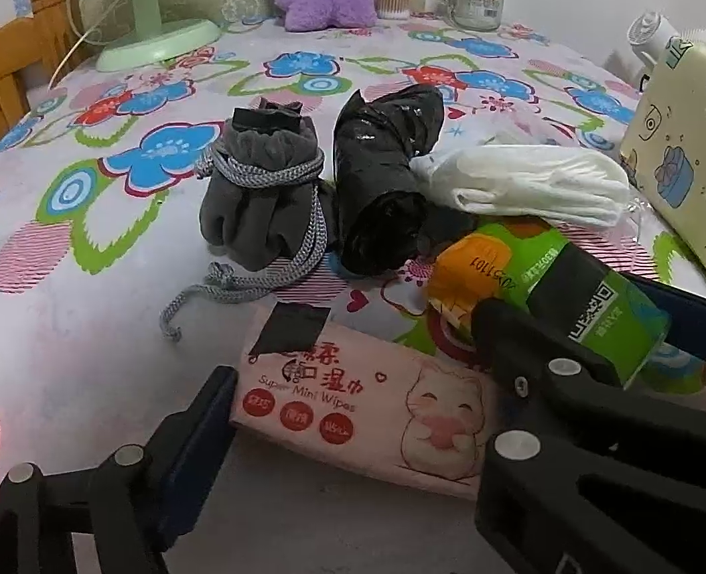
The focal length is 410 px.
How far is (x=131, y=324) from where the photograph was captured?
0.14 m

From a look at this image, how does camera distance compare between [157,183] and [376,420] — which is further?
[157,183]

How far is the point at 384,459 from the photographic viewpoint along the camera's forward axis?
0.10m

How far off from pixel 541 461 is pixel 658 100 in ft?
0.73

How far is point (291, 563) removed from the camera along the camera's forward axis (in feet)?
0.30

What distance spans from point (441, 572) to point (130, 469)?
80 mm

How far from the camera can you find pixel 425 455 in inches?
3.89

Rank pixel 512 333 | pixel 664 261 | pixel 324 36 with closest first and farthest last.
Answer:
1. pixel 512 333
2. pixel 664 261
3. pixel 324 36

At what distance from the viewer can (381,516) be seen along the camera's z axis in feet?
0.33

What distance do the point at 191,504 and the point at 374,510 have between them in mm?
50

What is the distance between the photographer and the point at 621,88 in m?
0.36

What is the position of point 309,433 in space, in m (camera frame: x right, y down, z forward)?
(-0.011, 0.038, 0.101)

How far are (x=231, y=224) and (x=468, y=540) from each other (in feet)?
0.43

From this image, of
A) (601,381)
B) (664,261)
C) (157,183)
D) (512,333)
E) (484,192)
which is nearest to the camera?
(601,381)

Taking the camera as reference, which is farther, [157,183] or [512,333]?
[157,183]

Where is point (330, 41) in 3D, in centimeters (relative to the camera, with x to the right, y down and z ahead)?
(-2.8, -27.2, 40.1)

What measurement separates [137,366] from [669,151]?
10.71 inches

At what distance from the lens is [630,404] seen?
0.194 ft

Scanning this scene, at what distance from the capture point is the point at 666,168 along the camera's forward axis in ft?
0.57

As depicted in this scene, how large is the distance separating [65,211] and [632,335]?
0.27 m

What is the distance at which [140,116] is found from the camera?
10.77 inches

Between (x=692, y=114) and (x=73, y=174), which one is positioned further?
(x=73, y=174)

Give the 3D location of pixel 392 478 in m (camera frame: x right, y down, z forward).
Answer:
(0.009, 0.049, 0.097)
